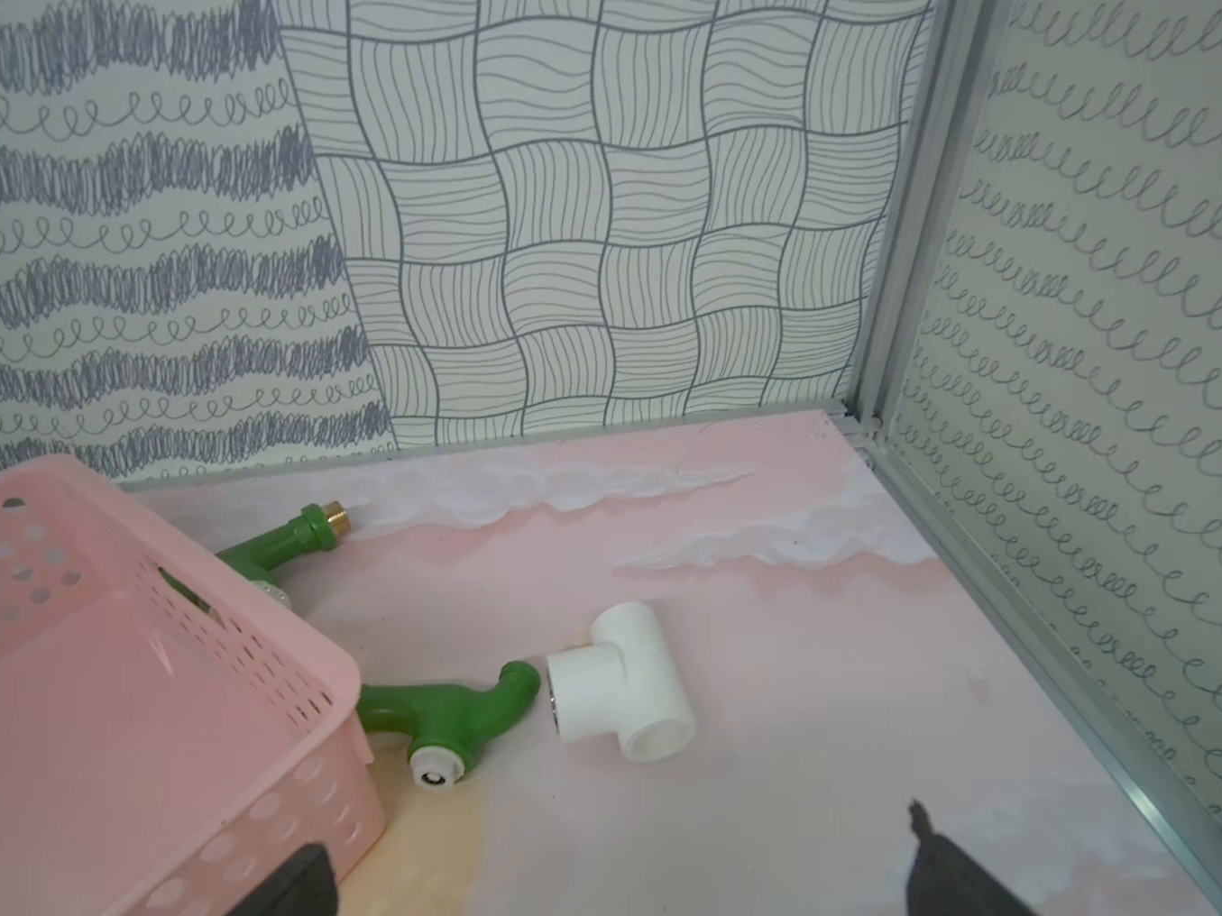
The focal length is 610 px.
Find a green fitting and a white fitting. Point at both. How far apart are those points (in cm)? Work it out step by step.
Green fitting: pixel (447, 719), depth ≈ 27.0 cm
White fitting: pixel (616, 685), depth ≈ 26.6 cm
Difference in the image plane ≈ 7.7 cm
Depth difference = 27.0 − 26.6 = 0.4 cm
Straight-line distance = √(difference in the image plane² + depth difference²) = √(7.7² + 0.4²) = 7.7 cm
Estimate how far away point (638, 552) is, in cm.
38.5
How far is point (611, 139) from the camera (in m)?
0.423
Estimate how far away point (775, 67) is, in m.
0.403
